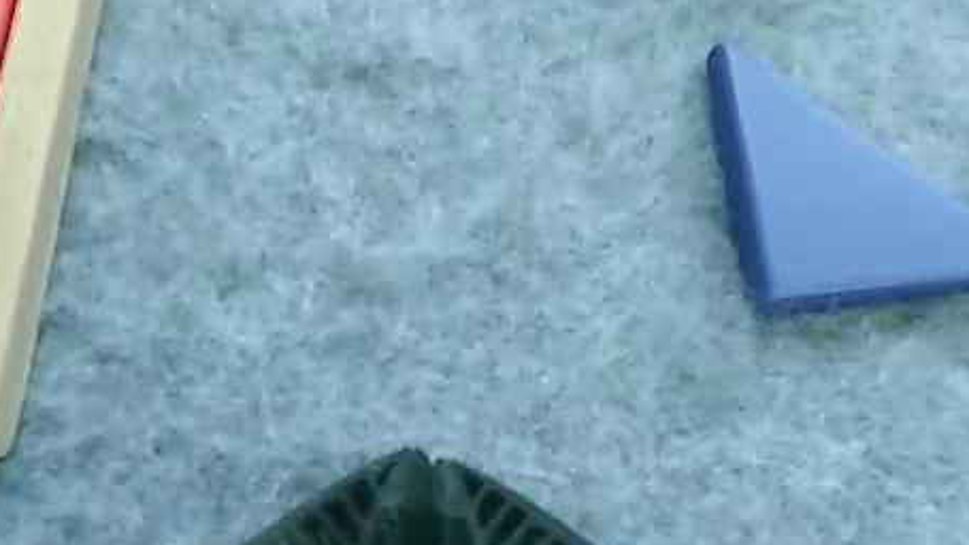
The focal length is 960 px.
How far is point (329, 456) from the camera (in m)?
0.147
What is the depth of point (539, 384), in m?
0.152
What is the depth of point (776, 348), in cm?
15.6
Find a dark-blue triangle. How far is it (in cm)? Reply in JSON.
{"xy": [838, 228], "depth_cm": 15.4}
